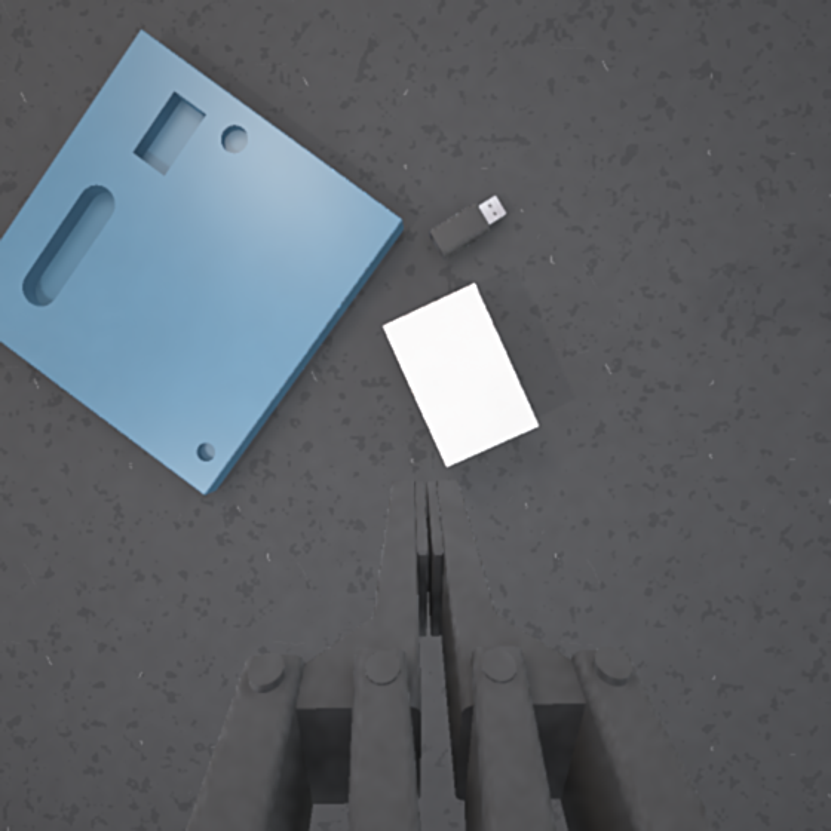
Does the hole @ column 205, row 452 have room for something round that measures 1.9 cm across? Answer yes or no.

no

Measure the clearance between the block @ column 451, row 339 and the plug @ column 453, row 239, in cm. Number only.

2.5

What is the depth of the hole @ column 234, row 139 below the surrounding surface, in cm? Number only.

0.5

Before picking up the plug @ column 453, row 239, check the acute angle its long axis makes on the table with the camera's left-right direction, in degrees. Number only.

31

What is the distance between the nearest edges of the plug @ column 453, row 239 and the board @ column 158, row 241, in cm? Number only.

1.5

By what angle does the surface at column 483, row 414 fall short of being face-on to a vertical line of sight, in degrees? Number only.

0

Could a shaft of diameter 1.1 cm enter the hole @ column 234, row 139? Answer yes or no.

yes

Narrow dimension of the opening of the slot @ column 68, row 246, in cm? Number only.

2.2

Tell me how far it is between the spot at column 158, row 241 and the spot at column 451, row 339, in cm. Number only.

17.8

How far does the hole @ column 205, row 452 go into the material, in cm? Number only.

0.5

